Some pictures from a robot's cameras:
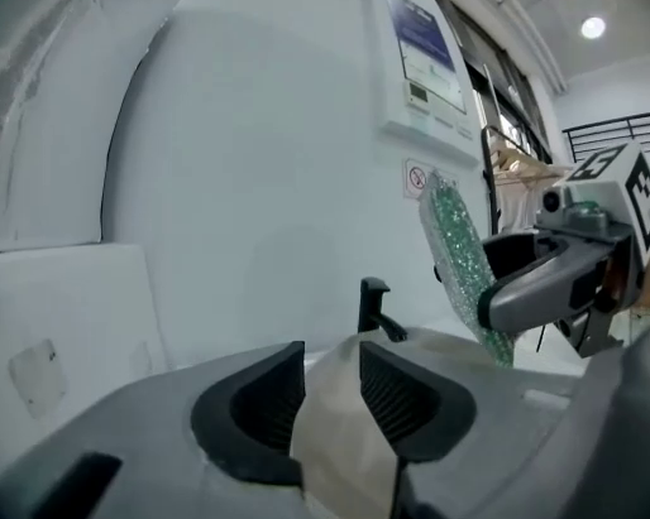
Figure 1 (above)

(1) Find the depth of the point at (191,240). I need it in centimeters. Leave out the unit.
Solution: 31
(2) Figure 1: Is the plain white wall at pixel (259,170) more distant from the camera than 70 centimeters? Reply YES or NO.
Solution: NO
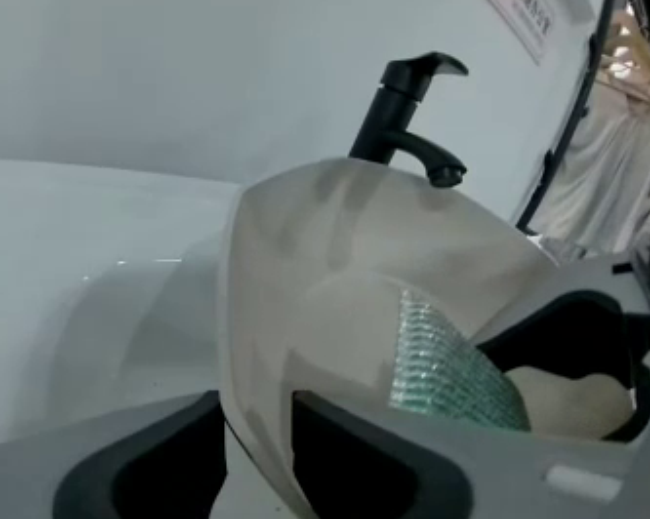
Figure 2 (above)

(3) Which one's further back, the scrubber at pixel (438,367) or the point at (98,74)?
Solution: point at (98,74)
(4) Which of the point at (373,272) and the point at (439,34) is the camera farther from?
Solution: point at (439,34)
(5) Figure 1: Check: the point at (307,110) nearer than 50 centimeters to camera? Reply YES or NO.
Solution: YES
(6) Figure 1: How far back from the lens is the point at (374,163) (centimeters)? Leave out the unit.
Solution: 43
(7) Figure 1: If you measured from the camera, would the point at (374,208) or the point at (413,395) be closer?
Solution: point at (413,395)
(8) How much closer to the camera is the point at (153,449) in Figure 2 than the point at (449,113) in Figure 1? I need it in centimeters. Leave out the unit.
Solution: 39
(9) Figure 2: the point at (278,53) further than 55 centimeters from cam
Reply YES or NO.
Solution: NO
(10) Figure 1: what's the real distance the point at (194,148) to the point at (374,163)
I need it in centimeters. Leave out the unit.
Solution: 40
